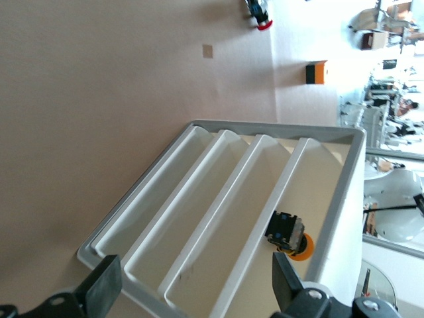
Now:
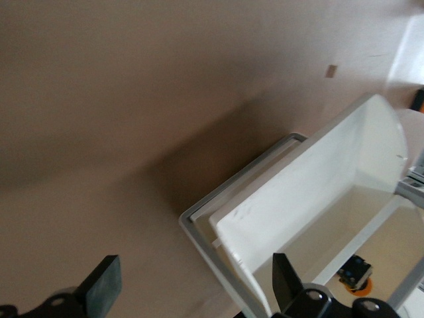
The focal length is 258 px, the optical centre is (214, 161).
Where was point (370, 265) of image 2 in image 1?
[296, 217]
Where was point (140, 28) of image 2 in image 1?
out of view
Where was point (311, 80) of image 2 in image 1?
[188, 62]
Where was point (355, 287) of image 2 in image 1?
[291, 249]
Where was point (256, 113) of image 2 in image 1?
[136, 105]
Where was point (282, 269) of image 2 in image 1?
on the gripper
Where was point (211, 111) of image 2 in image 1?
[69, 109]
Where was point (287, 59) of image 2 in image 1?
[148, 41]
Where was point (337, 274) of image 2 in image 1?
[269, 242]
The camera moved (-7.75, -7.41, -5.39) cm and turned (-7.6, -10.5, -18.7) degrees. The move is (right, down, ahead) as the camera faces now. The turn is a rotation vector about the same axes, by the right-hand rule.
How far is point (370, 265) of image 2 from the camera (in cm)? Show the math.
Same point in image 1: (296, 217)
Lens distortion: small
Corrected for the turn = (296, 217) rotated by (7.6, 10.5, 18.7) degrees = (329, 217)
Disparity in y = 217 - 265 = -48 px
Pixels from centre = 217 - 161 = 56 px
Depth = (focal length * move down - pixels from centre * move ahead) / disparity = (258 * (-7.41) - 56 * (-5.39)) / (-48) = (-1911.78 - (-301.84)) / (-48) = -1609.94 / (-48) = 33.5 cm
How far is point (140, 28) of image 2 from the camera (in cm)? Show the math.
Same point in image 1: out of view, so can't triangulate
Depth by eye ≈ 26.2 cm
